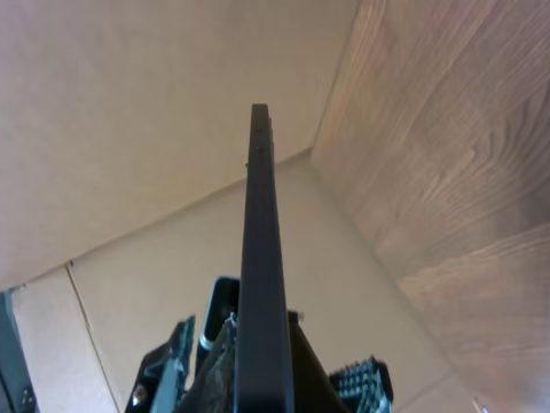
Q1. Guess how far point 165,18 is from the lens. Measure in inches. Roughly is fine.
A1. About 15 in.

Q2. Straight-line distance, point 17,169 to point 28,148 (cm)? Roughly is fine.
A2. About 4 cm.

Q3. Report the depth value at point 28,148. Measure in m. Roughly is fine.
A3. About 0.46 m.

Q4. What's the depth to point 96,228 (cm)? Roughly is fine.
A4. About 76 cm.

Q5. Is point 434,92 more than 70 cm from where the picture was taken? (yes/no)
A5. No.

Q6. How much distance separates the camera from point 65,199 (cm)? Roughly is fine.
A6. About 60 cm.

